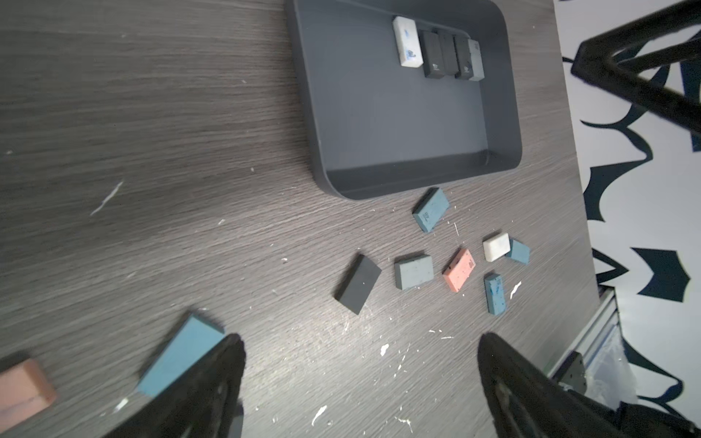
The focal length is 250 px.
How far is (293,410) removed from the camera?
0.645 feet

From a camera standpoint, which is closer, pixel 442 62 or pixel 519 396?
pixel 519 396

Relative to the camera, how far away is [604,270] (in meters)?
0.563

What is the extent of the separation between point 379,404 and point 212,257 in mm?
202

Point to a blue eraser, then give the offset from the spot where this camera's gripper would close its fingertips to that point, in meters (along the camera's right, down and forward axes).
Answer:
(183, 357), offset (-0.111, 0.037, 0.060)

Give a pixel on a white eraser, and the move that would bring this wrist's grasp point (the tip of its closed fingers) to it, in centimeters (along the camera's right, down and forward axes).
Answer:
(407, 43), offset (5.3, -21.5, 16.2)

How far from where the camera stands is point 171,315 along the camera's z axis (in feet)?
0.526

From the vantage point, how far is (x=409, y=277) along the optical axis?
25.1cm

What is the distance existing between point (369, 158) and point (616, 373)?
0.734 metres

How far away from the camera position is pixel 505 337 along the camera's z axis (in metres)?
0.346

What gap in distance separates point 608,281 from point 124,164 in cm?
85.4

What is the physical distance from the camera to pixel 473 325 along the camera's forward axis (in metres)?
0.312

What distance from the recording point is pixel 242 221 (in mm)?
184

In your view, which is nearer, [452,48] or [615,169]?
[452,48]

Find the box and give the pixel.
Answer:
(397, 113)

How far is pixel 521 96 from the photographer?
397 mm

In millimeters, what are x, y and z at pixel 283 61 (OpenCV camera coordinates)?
(-61, -117, 204)

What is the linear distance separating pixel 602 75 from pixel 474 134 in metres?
0.216

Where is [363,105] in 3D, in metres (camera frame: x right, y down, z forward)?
(0.007, -0.097, 0.240)
